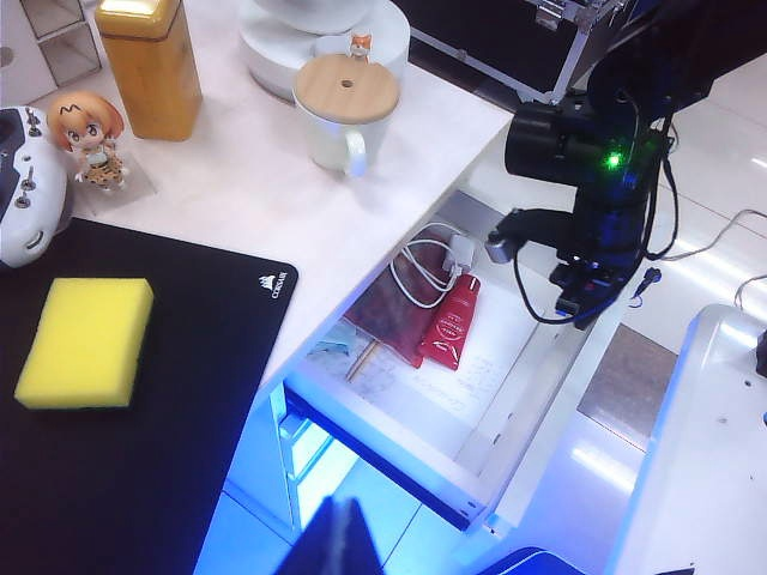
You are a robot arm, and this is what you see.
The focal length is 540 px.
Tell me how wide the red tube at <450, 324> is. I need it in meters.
Something like 0.047 m.
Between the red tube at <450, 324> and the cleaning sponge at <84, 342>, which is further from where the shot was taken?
The red tube is further.
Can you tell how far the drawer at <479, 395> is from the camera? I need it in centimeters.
Maybe 63.1 cm.
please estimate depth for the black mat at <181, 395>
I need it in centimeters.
Somewhere near 41.5 cm.
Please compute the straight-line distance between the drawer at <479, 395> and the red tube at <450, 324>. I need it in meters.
Somewhere around 0.092 m.
